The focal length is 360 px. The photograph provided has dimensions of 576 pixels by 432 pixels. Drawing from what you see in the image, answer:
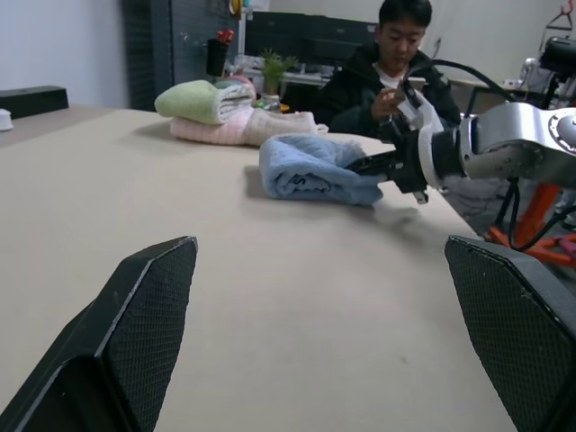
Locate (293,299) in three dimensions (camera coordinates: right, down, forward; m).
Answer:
(0.005, 0.056, 0.242)

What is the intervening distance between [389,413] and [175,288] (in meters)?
0.140

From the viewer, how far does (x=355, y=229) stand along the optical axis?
35.1 cm

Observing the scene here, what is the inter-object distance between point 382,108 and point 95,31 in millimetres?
840

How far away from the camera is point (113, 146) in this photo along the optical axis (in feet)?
1.711

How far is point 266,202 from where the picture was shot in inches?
15.44

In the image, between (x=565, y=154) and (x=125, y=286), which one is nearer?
(x=125, y=286)

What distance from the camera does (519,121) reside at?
306mm

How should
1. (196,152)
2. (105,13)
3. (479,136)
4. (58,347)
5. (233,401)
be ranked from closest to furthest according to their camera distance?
(58,347) < (233,401) < (479,136) < (196,152) < (105,13)

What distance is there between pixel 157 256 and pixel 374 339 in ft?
0.571

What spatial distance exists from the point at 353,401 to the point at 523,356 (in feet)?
0.410

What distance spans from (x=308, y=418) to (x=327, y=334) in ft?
0.193

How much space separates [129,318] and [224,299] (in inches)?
6.82

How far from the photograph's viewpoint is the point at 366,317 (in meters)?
0.234

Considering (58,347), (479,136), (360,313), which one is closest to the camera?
(58,347)

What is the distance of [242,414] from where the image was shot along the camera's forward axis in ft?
0.527

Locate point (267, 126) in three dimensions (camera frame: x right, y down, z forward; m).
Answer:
(-0.031, -0.152, 0.591)

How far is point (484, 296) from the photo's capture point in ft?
0.267

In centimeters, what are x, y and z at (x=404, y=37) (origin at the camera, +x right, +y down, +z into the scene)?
(37.7, -57.6, 112.1)

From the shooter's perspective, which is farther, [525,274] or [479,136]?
[479,136]

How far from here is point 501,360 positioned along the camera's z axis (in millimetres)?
76

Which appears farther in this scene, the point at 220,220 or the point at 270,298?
the point at 220,220

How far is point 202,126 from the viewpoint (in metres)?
0.571
